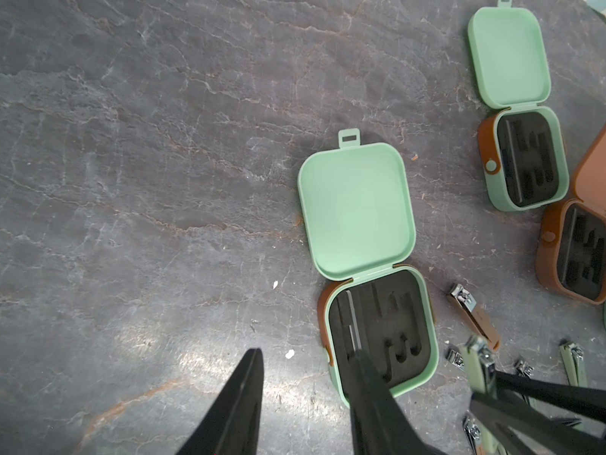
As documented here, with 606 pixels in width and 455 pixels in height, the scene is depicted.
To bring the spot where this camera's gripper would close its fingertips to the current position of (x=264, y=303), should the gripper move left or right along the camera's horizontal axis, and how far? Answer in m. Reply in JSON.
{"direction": "left", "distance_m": 0.033}

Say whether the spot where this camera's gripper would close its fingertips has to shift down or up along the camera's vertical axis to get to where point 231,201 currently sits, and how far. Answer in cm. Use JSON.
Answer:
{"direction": "up", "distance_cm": 6.9}

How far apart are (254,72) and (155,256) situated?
171 millimetres

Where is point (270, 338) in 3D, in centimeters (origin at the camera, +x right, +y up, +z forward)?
(-2.8, -9.1, 22.5)

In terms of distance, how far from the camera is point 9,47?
0.591ft

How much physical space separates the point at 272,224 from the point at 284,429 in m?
0.168

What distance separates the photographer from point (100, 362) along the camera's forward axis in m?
0.191

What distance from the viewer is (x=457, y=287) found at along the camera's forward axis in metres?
0.269

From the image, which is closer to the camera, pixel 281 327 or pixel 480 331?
pixel 281 327

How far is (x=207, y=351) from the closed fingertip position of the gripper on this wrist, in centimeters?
14.6

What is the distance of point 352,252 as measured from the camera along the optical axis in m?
0.236

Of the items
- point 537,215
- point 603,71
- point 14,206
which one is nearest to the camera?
point 14,206

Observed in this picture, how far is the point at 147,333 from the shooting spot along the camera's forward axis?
0.655ft

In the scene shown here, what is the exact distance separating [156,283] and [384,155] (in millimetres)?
221

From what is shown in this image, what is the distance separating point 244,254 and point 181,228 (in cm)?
5.4

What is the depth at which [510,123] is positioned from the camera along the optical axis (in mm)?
286

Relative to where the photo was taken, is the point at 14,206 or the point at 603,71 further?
the point at 603,71

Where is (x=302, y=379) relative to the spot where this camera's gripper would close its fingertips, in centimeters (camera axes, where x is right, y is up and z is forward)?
(0.0, -7.9, 13.5)

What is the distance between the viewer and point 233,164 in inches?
8.64

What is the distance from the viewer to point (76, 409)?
18.7cm

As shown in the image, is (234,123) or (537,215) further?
(537,215)

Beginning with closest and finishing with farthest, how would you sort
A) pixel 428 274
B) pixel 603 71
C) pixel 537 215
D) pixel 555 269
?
pixel 428 274, pixel 555 269, pixel 537 215, pixel 603 71

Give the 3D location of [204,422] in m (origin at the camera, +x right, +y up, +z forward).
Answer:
(-0.024, -0.045, 0.064)

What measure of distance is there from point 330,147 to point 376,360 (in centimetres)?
19.3

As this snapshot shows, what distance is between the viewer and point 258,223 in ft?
0.738

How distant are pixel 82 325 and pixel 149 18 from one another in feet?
0.758

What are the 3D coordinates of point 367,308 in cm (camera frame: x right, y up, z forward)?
(6.0, -7.0, 23.7)
